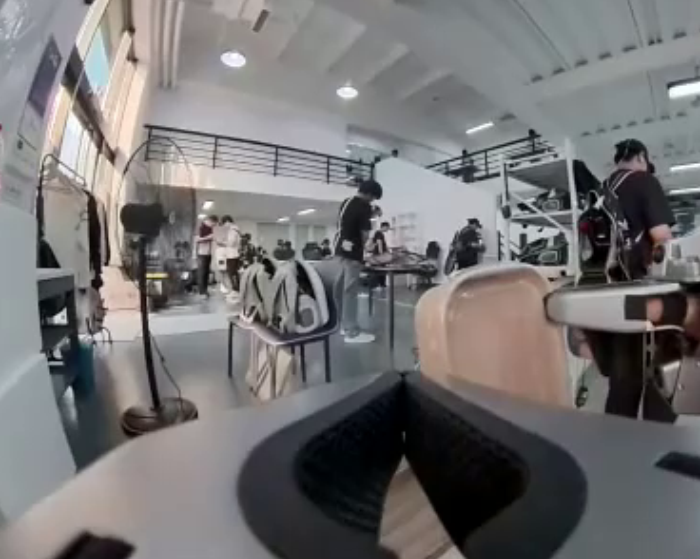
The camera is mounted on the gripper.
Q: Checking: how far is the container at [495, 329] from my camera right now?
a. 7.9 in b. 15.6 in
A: a
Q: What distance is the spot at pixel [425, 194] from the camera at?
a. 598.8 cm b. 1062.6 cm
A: a
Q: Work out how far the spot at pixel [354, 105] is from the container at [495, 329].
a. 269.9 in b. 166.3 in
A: a
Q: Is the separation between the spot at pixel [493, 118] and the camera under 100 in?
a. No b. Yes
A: a
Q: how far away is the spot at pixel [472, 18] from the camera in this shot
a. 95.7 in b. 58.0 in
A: b
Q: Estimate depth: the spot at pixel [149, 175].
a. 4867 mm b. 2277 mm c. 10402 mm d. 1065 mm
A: a
